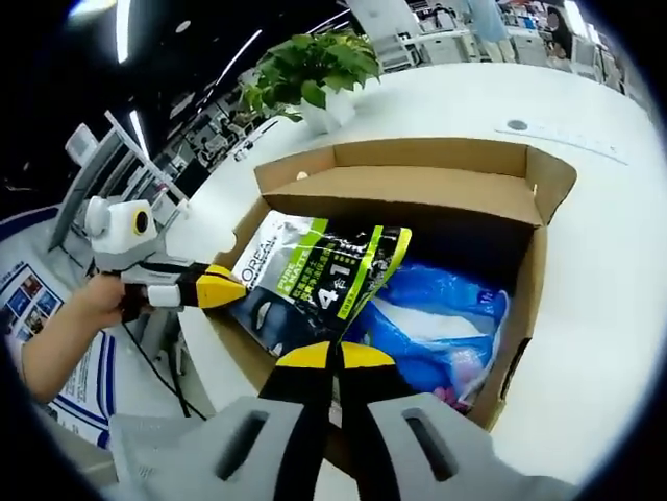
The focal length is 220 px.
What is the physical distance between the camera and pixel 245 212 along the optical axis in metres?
0.51

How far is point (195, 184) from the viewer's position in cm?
206.9

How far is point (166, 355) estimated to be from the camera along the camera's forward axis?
4.808ft

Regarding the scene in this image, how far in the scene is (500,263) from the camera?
0.12 meters

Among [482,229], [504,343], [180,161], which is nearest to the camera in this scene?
[504,343]

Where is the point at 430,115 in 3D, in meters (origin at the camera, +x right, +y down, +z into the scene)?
(0.197, -0.270, 0.360)

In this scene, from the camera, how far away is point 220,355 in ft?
0.88

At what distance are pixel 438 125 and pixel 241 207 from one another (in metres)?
0.51

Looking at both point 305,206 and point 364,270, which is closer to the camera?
point 364,270

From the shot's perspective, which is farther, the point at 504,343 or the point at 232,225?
the point at 232,225

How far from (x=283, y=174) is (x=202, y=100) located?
6893 mm

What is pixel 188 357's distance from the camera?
1.46 metres

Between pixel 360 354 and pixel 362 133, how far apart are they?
47.3 cm

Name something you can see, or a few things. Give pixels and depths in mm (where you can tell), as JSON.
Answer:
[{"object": "white table", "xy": [604, 260]}, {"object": "blue wet-wipe pack", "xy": [437, 313], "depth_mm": 129}, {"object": "potted plant", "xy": [313, 62], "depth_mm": 362}, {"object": "open cardboard shoe box", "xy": [417, 195]}]

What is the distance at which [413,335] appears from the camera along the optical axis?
0.12 metres

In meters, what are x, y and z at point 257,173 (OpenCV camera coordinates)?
(-0.100, -0.095, 0.264)

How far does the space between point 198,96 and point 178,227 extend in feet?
20.10

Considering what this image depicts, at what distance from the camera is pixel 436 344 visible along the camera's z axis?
0.11m
